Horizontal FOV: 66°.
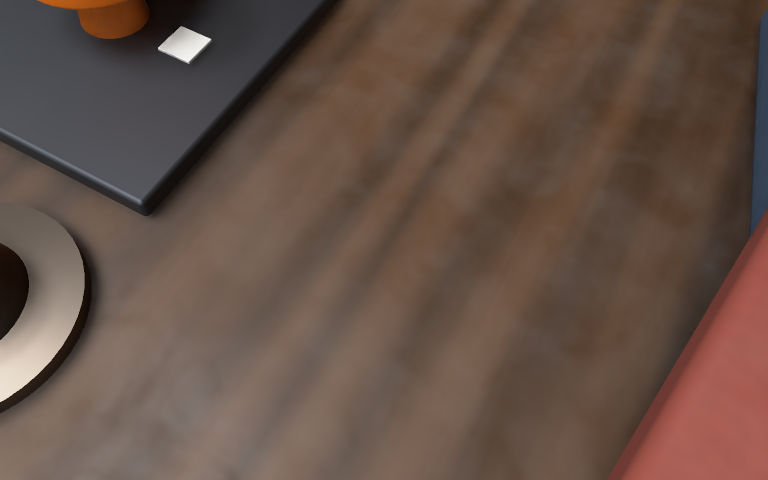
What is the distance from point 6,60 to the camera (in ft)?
1.102

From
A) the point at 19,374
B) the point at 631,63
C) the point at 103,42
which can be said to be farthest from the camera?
the point at 631,63

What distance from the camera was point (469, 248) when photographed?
0.309m

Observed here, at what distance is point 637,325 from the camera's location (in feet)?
0.959

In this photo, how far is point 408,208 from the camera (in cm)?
31.9

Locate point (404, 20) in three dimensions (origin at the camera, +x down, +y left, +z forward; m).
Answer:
(-0.145, -0.014, 0.392)

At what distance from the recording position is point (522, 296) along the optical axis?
29.7 centimetres

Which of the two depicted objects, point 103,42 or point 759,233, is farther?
point 103,42

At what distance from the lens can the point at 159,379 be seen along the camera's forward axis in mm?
266

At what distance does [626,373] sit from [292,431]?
0.157m

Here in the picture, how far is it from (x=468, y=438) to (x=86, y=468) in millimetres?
161

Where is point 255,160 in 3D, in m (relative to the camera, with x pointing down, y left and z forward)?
(-0.044, 0.071, 0.329)

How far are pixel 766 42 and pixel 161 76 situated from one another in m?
0.374

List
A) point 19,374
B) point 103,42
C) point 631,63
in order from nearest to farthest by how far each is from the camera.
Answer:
point 19,374, point 103,42, point 631,63

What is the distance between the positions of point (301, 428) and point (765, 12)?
0.399 metres

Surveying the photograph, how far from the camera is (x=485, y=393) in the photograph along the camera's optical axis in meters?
0.271

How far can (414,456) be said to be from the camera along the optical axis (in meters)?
0.256

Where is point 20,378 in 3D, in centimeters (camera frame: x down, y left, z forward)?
(5.9, 15.5, 25.3)

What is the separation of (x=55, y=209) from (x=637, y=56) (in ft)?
1.180

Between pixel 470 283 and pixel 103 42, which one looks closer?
pixel 470 283

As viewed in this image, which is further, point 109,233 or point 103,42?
point 103,42

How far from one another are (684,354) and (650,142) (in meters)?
0.161

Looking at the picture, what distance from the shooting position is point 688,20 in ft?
1.341
